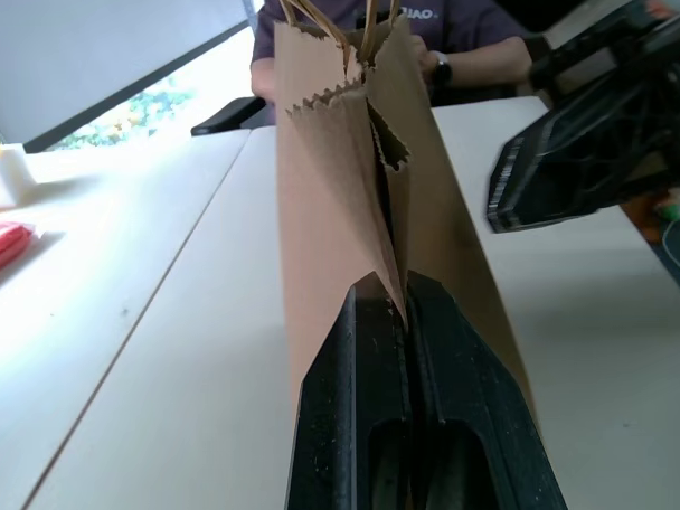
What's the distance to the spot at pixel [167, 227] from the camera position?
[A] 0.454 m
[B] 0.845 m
A
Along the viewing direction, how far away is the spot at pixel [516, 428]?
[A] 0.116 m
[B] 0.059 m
B
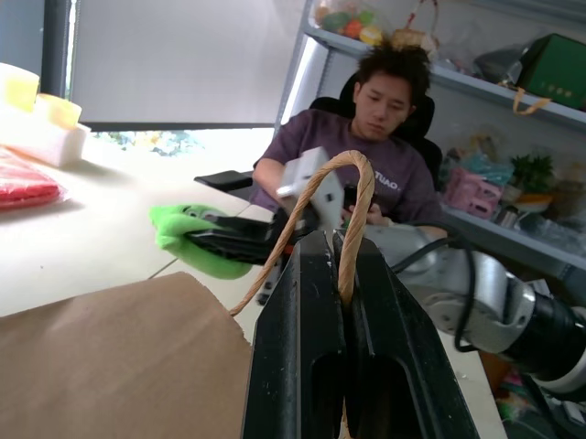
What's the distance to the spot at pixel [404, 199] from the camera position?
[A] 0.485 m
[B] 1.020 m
B
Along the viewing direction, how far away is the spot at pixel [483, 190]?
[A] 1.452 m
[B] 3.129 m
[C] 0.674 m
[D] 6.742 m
A
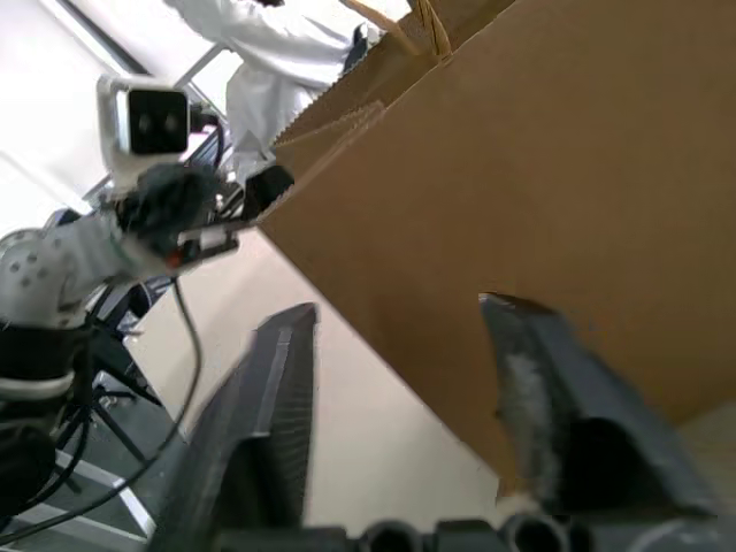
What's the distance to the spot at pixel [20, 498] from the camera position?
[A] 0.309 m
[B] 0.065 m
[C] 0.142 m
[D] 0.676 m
A
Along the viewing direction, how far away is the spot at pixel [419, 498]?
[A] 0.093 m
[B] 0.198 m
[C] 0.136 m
B
